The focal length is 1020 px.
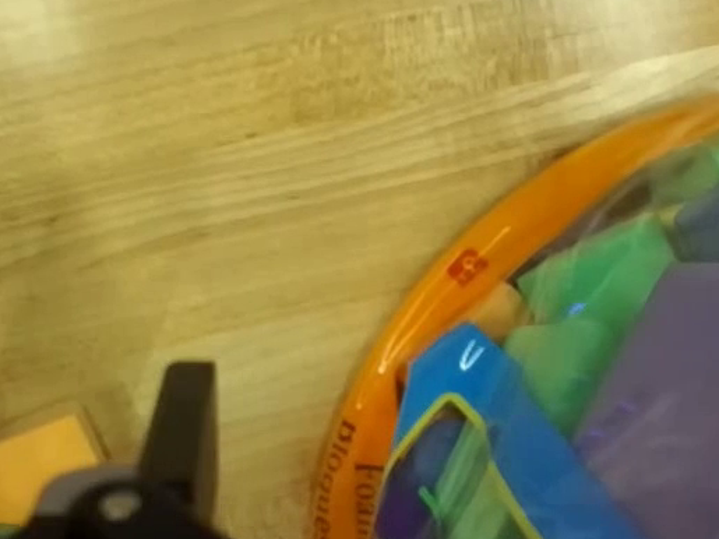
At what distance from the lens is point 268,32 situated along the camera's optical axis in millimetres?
284

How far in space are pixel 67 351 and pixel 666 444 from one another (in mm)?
165

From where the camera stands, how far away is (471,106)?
0.984 ft

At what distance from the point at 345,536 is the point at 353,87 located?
0.417 feet

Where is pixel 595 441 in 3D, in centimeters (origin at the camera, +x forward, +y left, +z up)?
(20.9, -4.8, -3.5)

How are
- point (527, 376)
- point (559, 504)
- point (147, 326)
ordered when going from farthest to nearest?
point (147, 326) > point (527, 376) > point (559, 504)

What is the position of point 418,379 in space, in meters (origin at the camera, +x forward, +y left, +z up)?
(0.267, -0.015, -0.029)

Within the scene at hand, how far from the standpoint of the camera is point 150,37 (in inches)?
10.93

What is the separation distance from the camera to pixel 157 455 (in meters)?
0.12

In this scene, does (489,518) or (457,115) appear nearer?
(489,518)

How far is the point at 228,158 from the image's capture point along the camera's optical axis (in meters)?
0.29

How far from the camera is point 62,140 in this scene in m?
0.28

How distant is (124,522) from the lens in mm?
108

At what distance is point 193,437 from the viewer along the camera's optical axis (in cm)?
12.9

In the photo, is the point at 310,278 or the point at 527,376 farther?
the point at 310,278

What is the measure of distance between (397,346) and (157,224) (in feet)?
0.25

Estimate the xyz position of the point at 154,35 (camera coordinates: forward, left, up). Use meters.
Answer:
(0.278, 0.056, 0.064)

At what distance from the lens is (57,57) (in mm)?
273

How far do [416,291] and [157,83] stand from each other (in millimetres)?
93

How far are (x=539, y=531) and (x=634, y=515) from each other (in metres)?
0.02

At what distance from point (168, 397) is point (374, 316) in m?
0.17

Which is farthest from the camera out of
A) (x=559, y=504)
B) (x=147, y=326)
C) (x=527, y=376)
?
(x=147, y=326)
